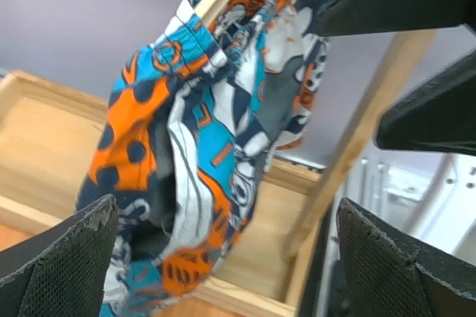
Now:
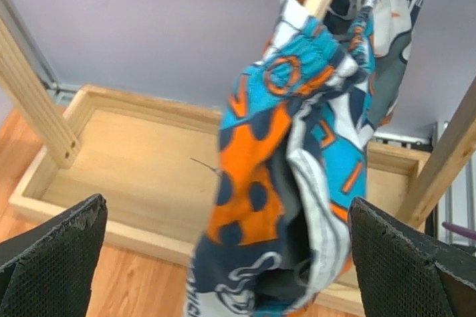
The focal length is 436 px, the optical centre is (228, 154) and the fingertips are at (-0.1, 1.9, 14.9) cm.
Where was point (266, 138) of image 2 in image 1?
[146, 102]
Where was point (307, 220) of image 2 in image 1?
[176, 178]
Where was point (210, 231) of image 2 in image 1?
[91, 172]
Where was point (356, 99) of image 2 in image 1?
[242, 99]
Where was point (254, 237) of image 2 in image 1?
[128, 184]
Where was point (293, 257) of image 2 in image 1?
[161, 210]
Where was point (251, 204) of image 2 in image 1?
[128, 156]
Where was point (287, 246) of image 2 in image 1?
[158, 200]
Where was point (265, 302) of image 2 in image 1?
[140, 258]
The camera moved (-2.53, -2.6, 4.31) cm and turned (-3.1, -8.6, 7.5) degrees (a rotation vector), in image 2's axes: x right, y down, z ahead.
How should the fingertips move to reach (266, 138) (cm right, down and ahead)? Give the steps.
Same point in image 1: (146, 102)
Lens distortion: small
With the camera's turn undone = (146, 102) rotated by (3.1, 8.6, -7.5) degrees = (204, 86)
Parallax in x = 204 - 266 = -62 px
Pixels from centre = 204 - 228 = -24 px
Depth = (focal length * move right - pixels from centre * move ahead) / parallax = (436 * (-2.53) - (-24) * 4.31) / (-62) = (-1103.08 - (-103.44)) / (-62) = -999.64 / (-62) = 16.1 cm
Right of the camera = (x - centre x) * depth / focal length = (266 - 228) * 16.1 / 436 = 1.4 cm
Down from the camera = (y - centre y) * depth / focal length = (138 - 154) * 16.1 / 436 = -0.6 cm
From the fingertips = (right, down, depth) - fingertips = (1.4, -0.6, 16.1) - (-0.1, 1.9, 14.9) = (1.5, -2.5, 1.2) cm
If I closed now, would that point be between the fingertips? no
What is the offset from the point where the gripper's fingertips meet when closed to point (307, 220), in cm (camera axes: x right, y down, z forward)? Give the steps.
Same point in image 1: (176, 178)
Lens distortion: small
With the camera's turn undone = (176, 178) rotated by (3.1, 8.6, -7.5) degrees = (244, 157)
Parallax in x = 244 - 307 = -63 px
Pixels from centre = 244 - 228 = 16 px
Depth = (focal length * move right - pixels from centre * move ahead) / parallax = (436 * (-2.53) - 16 * 4.31) / (-63) = (-1103.08 - 68.96) / (-63) = -1172.04 / (-63) = 18.6 cm
Right of the camera = (x - centre x) * depth / focal length = (307 - 228) * 18.6 / 436 = 3.4 cm
Down from the camera = (y - centre y) * depth / focal length = (220 - 154) * 18.6 / 436 = 2.8 cm
From the fingertips = (right, down, depth) - fingertips = (3.4, 2.8, 18.6) - (-0.1, 1.9, 14.9) = (3.5, 0.9, 3.7) cm
If I closed now, would that point be between the fingertips? no
